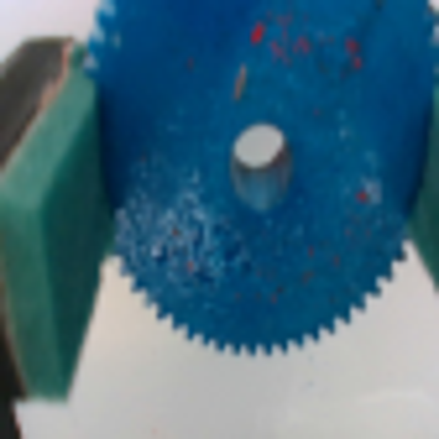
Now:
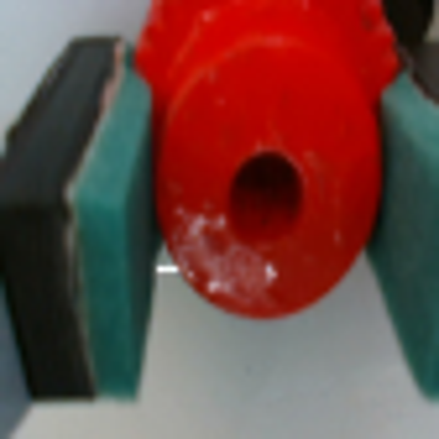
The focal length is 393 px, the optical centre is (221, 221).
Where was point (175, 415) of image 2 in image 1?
out of view
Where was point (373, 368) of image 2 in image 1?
out of view
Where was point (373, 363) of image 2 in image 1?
out of view
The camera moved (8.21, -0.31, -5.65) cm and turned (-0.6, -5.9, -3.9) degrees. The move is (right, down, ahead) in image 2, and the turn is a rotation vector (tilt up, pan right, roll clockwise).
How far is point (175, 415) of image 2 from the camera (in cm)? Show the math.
In image 1: out of view, so can't triangulate
Depth by eye ≈ 35.2 cm
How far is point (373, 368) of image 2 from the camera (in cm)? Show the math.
In image 1: out of view, so can't triangulate
Depth by eye ≈ 31.7 cm
